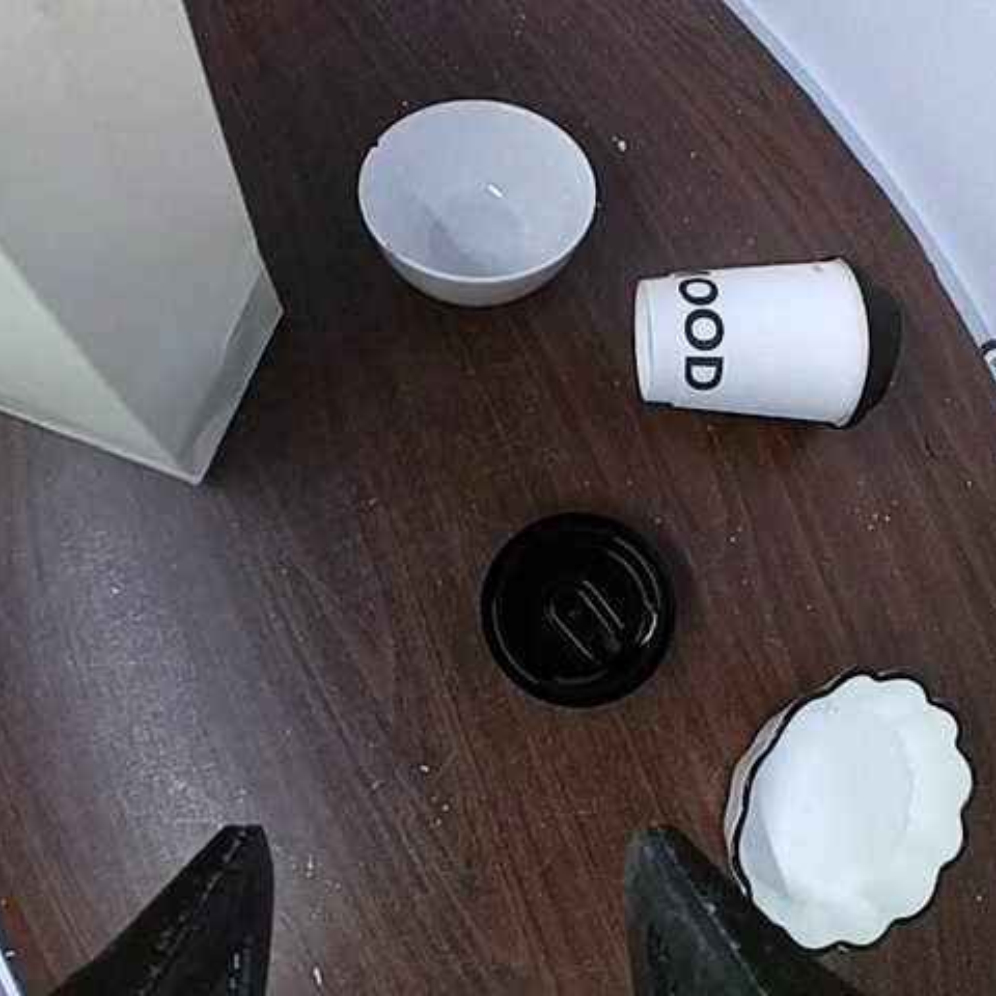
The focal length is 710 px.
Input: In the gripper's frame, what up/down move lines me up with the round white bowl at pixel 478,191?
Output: up by 0.093 m
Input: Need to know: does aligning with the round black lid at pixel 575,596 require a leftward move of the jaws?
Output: no
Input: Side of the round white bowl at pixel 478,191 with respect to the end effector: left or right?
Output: right
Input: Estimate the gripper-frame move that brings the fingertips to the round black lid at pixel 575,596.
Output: right by 0.064 m; down by 0.089 m; forward by 0.217 m
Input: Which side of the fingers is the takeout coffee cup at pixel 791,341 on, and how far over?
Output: right by 0.160 m
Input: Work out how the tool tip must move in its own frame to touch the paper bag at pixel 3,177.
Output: left by 0.112 m; up by 0.103 m; forward by 0.100 m
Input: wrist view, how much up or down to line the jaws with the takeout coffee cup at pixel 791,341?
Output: up by 0.034 m
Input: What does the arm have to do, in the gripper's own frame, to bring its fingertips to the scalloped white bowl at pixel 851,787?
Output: right by 0.211 m; down by 0.170 m; forward by 0.149 m
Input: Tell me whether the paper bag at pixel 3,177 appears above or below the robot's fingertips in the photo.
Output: above
